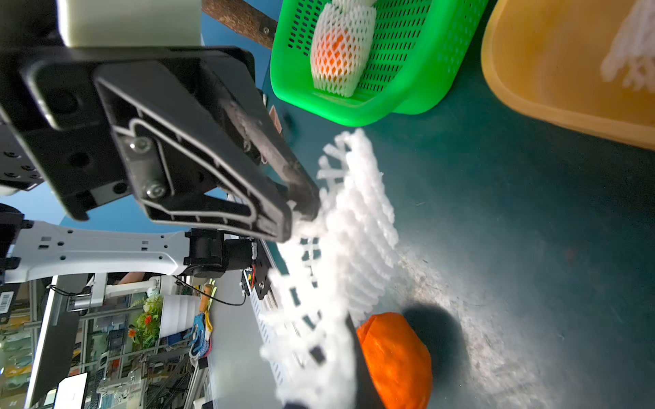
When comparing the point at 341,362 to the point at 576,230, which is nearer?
the point at 341,362

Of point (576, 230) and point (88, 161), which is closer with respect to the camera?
point (88, 161)

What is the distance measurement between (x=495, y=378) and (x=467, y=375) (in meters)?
0.021

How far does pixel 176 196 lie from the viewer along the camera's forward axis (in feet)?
0.360

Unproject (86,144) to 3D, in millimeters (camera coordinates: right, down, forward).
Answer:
(-93, -17, 89)

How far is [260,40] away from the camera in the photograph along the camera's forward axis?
18.00 inches

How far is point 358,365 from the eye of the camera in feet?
0.221

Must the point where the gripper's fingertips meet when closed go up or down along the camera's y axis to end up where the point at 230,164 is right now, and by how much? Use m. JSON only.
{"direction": "up", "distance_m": 0.060}

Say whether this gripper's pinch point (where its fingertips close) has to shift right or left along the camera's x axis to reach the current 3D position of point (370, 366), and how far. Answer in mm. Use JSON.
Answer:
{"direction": "right", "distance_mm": 34}

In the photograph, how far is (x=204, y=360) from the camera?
2.461ft

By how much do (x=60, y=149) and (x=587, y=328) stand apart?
28.2 cm

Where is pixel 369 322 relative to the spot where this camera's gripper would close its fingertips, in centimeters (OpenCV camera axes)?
(3.7, 5.6, 10.7)

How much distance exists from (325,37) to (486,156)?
0.710 ft

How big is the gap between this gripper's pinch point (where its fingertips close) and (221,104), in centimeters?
10.0

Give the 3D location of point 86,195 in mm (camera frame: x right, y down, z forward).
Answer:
(-108, 1, 103)

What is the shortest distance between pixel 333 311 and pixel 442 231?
167 millimetres

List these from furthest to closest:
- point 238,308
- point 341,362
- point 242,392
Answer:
point 238,308 > point 242,392 > point 341,362

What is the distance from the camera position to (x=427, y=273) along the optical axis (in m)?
0.222

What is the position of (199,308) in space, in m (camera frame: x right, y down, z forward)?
(-0.451, 0.381, 0.805)

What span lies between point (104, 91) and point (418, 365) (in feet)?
0.781

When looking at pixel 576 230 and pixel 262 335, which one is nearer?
pixel 576 230

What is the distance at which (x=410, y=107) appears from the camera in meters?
0.220

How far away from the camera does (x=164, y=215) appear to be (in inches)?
4.41

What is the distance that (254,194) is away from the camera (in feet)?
0.285

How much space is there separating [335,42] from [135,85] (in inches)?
9.54

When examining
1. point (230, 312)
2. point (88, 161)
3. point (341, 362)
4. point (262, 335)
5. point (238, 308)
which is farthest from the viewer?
point (230, 312)

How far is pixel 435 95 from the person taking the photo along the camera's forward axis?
8.39 inches
